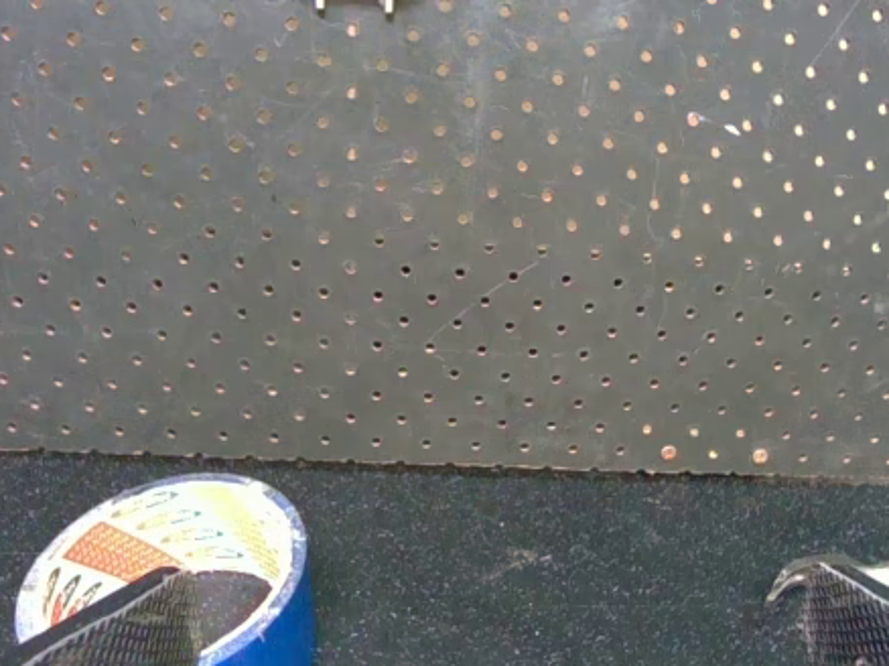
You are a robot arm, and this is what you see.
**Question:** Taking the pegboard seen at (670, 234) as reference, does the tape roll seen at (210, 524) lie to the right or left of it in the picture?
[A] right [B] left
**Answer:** B

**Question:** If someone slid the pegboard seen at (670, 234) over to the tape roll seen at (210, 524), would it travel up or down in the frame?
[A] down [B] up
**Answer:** A

